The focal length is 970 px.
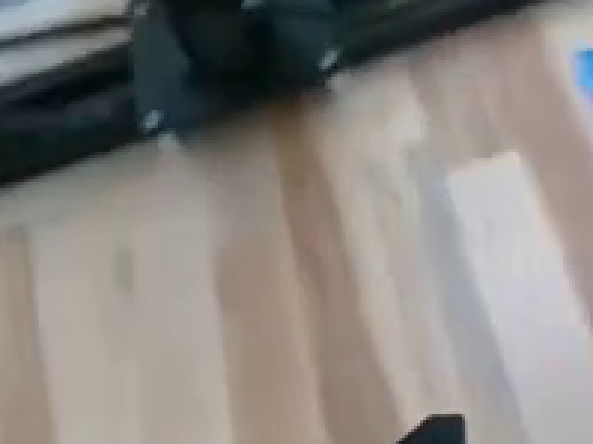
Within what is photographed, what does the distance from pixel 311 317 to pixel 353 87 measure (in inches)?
6.12

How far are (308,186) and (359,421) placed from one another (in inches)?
5.89

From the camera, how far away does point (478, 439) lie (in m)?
0.409

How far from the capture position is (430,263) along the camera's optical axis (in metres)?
0.476

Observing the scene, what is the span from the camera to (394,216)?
0.502m

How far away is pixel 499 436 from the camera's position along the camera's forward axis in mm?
407

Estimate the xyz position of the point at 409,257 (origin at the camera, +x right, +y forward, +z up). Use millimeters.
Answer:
(58, 483, -18)

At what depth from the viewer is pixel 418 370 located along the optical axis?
441 mm

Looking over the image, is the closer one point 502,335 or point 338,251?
point 502,335

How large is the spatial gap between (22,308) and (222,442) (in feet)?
0.510

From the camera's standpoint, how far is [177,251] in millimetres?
540

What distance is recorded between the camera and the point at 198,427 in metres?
0.465

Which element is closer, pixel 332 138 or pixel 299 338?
pixel 299 338

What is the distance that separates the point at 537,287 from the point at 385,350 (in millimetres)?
78

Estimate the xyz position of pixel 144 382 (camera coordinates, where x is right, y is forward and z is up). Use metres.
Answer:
(-0.072, 0.493, -0.080)

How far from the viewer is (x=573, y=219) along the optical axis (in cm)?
46.1

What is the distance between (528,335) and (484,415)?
4.4cm

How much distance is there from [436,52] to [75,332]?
0.252 metres

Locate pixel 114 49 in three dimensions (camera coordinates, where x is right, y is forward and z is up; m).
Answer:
(-0.105, 0.629, 0.104)

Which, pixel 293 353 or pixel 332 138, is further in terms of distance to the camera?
pixel 332 138

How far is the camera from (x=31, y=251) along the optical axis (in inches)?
22.71
